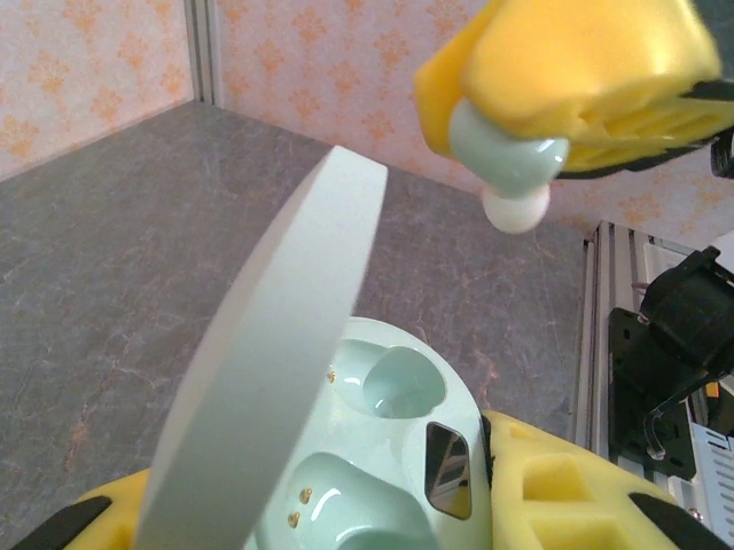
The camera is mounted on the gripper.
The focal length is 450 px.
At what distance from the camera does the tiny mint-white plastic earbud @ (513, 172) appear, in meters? ~0.075 meters
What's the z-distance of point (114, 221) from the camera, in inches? ~20.8 inches
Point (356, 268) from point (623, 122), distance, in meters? ~0.059 meters
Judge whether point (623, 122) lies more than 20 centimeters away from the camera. No
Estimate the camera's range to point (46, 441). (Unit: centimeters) ~33.2 centimeters
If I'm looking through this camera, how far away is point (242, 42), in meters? ~0.770 meters
